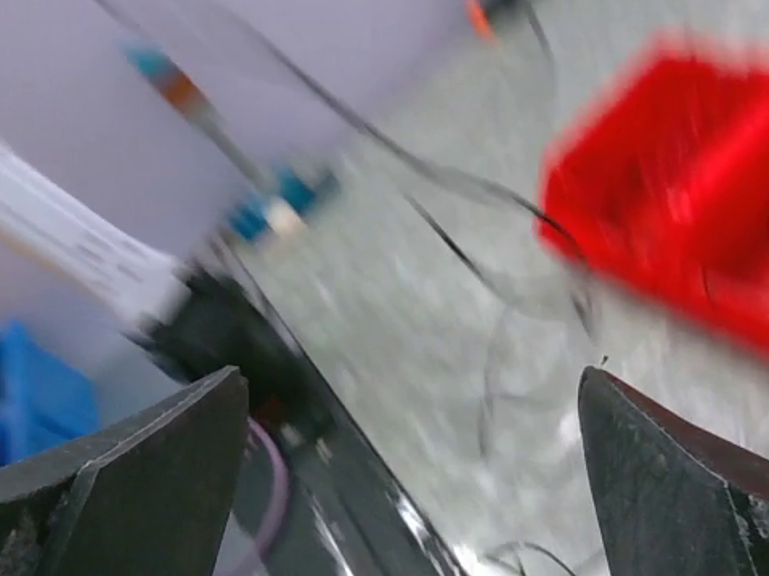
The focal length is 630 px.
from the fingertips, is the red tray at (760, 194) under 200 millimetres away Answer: No.
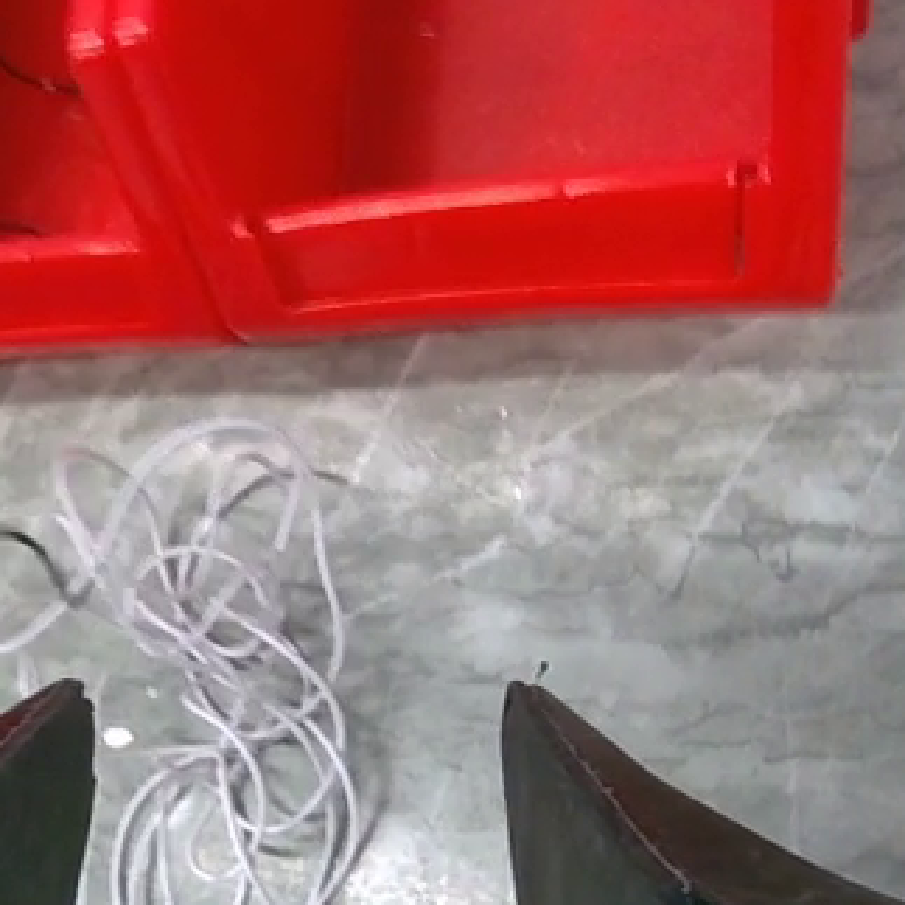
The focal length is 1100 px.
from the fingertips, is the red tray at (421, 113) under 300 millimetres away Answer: Yes.
